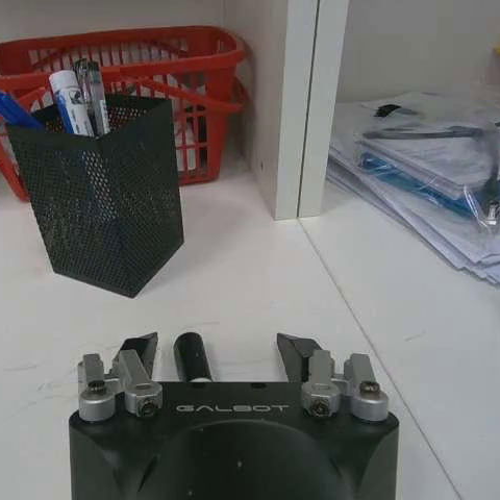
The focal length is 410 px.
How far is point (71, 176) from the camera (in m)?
0.22
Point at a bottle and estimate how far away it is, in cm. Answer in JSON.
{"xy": [65, 88], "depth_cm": 24.1}
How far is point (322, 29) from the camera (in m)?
0.24
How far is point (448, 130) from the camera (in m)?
0.34
